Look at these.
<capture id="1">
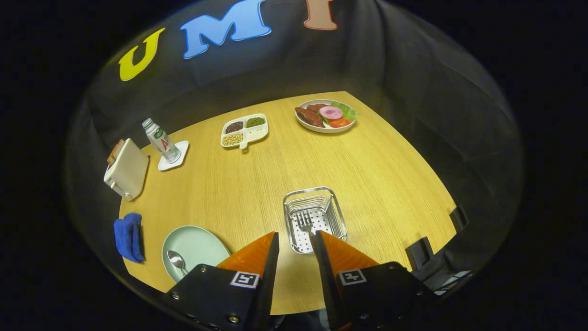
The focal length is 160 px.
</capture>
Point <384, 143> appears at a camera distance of 40.8 cm.
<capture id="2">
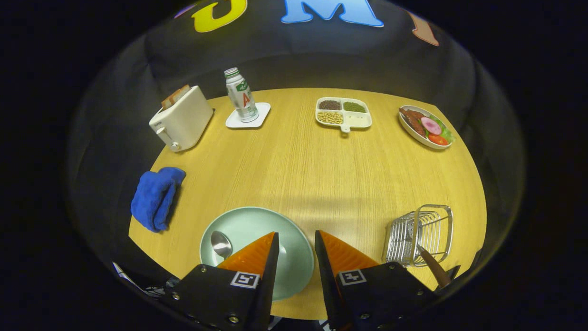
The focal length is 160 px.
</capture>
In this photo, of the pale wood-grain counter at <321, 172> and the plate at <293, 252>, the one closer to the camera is the plate.
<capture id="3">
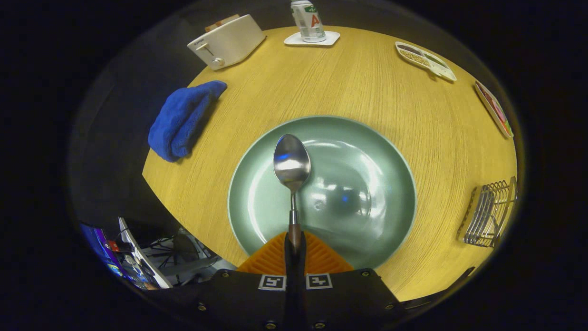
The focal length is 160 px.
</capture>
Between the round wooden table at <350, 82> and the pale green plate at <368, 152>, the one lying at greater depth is the round wooden table.
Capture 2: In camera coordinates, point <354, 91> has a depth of 54.0 cm.
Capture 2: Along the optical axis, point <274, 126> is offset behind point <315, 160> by 9.9 cm.
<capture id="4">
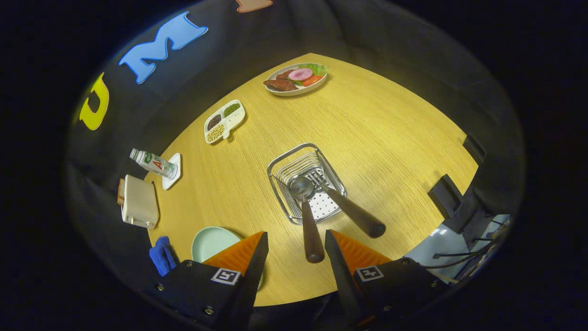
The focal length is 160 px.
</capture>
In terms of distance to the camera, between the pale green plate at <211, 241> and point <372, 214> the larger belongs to the pale green plate at <211, 241>.
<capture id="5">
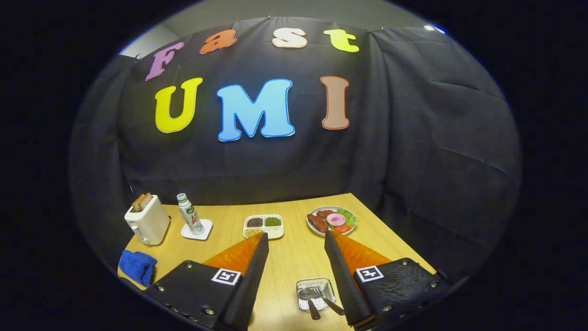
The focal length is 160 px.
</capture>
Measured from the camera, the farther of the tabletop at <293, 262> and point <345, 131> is point <345, 131>.
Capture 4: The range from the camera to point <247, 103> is 47.7 cm.
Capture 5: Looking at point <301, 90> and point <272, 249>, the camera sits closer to point <272, 249>.
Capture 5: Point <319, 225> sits 55.2 cm from the camera.
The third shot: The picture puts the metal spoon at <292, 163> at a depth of 15.8 cm.
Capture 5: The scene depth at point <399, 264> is 5.8 cm.
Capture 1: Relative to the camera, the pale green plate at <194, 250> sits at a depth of 23.5 cm.
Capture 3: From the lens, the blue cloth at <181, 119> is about 20.7 cm away.
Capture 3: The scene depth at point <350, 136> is 16.0 cm.
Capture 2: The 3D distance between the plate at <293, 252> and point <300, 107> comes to 46.6 cm.
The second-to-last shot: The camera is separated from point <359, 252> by 9.2 cm.
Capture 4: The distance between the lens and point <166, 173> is 42.8 cm.
